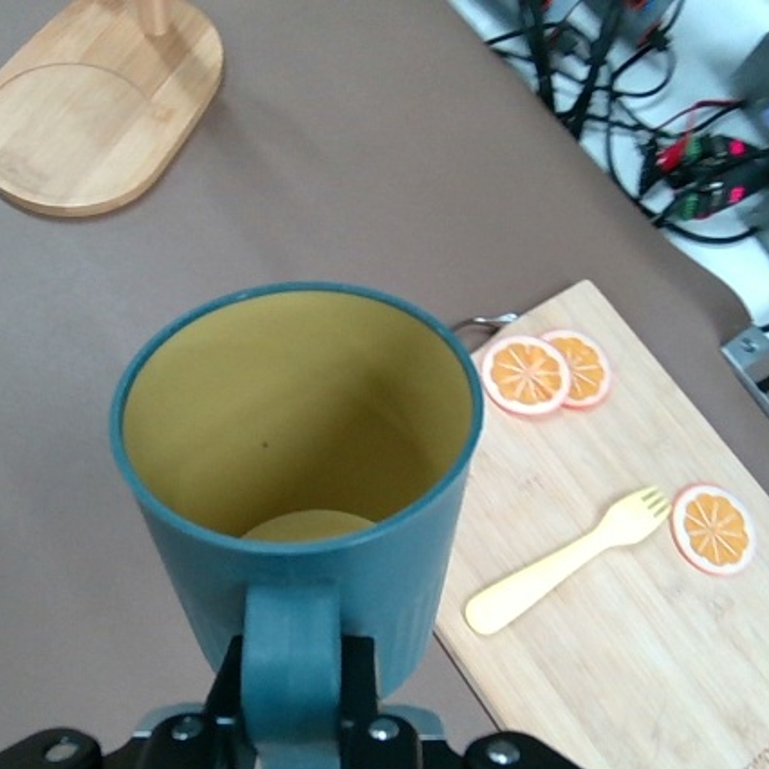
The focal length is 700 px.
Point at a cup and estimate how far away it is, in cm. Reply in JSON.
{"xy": [296, 423], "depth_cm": 21.6}
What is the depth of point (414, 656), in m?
0.195
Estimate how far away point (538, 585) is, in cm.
41.3
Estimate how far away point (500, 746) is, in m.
0.111
